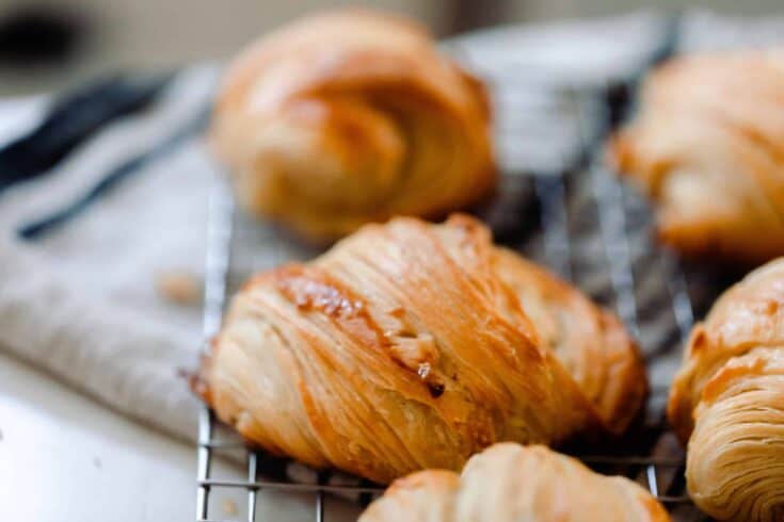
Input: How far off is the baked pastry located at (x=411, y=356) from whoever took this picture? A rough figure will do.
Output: 0.41m
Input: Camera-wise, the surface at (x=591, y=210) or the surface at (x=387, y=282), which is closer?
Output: the surface at (x=387, y=282)
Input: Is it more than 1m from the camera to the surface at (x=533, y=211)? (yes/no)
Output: no
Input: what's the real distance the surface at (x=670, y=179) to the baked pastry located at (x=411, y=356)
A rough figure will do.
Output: 0.13m
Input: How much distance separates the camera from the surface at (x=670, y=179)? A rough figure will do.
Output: 0.50m
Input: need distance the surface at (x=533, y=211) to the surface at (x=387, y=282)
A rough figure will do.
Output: 0.12m
